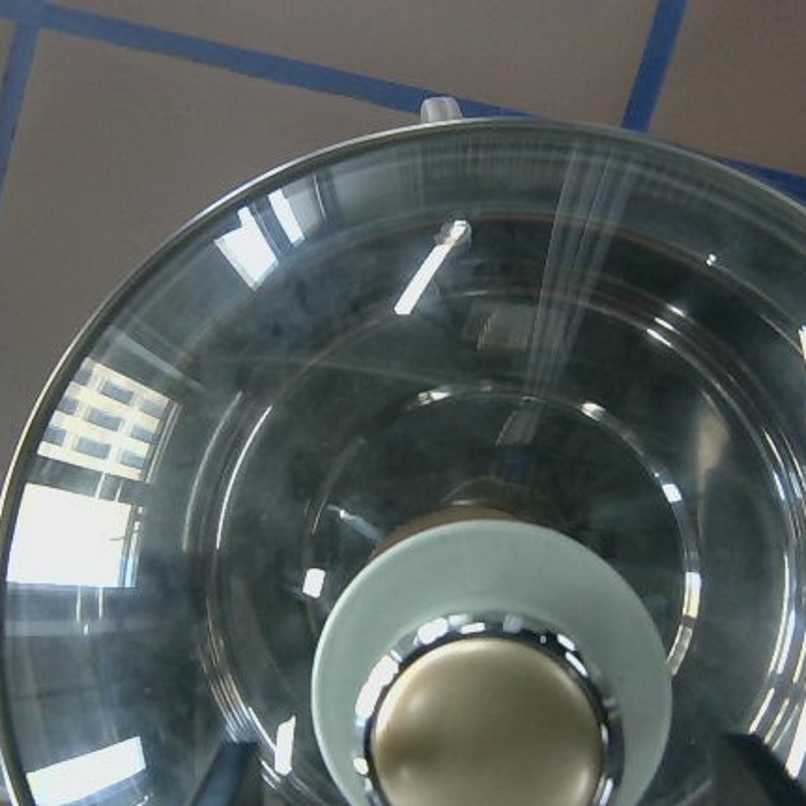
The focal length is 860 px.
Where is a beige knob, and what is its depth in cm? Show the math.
Position in the image: (489, 750)
Opposite edges: (370, 737), (604, 758)
Size in pixels = √((604 - 370)² + (758 - 737)²) = 235 px
Real size ≈ 3.8 cm
Depth = focal length · real size / size in pixels = 860 · 3.8 / 235 = 13.9 cm
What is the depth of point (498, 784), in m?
0.140
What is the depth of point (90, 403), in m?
0.205
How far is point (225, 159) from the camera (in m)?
0.339
